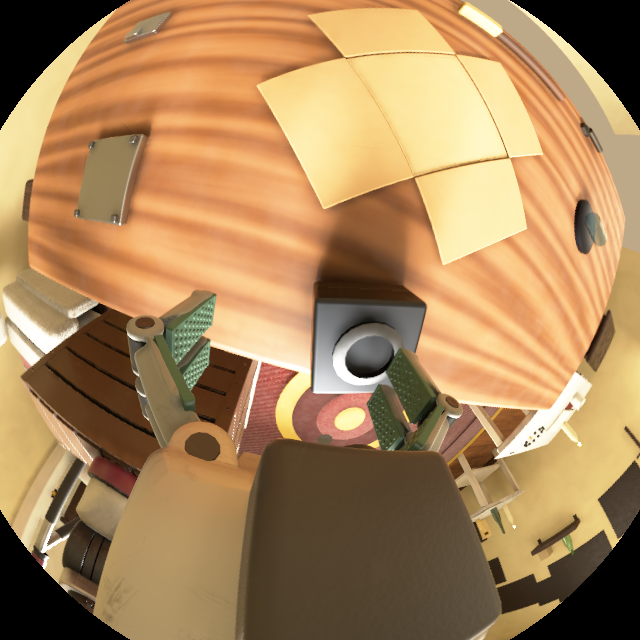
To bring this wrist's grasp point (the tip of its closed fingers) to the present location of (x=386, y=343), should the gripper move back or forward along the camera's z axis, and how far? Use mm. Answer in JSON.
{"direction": "forward", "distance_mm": 20}

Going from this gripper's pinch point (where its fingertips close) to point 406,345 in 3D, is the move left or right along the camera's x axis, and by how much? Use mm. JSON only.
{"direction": "right", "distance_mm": 75}

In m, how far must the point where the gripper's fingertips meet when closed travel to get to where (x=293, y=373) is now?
1.083

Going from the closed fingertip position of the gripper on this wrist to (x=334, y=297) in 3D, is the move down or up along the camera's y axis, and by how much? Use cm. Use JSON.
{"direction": "up", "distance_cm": 3.7}

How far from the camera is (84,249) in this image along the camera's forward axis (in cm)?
14.7

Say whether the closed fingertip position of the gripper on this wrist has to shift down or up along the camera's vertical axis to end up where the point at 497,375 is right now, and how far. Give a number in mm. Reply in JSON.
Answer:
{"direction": "down", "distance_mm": 56}

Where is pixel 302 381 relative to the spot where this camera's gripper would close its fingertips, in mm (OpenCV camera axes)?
(-81, 303, 1022)

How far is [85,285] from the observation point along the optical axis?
0.538ft

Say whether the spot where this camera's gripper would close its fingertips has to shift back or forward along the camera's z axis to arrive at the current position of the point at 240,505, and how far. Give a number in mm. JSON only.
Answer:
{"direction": "back", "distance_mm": 104}

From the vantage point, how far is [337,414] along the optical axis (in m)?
1.253

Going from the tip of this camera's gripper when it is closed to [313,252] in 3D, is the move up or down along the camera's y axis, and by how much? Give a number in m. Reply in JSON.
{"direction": "up", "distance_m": 0.076}

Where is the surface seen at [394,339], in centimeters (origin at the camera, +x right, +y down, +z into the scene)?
(5.0, 1.3, 14.5)

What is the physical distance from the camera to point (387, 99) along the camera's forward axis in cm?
11.4

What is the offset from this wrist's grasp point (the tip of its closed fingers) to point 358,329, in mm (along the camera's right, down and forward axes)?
(37, -17, 9)

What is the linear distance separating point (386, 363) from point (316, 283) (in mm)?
81

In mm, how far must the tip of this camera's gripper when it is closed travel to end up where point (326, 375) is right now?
38

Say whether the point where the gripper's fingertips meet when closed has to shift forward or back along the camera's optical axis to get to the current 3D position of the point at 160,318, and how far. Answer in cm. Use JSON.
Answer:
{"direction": "back", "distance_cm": 5.8}

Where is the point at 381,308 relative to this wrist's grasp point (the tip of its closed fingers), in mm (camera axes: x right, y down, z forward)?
(52, -31, 9)

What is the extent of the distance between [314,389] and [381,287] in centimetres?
9.5

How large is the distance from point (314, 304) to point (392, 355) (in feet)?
0.222
